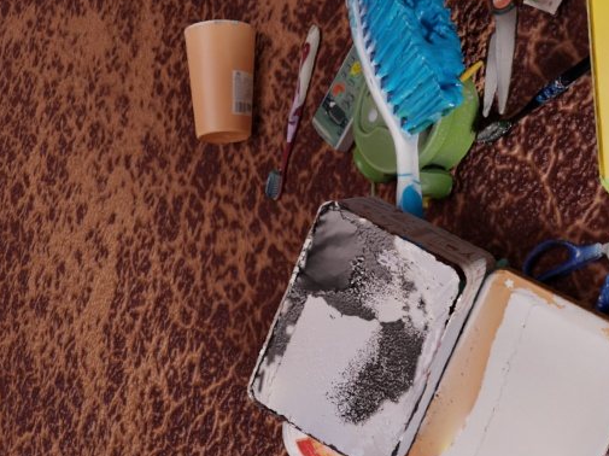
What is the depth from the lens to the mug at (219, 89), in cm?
121.2
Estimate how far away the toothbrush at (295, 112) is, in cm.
115.1
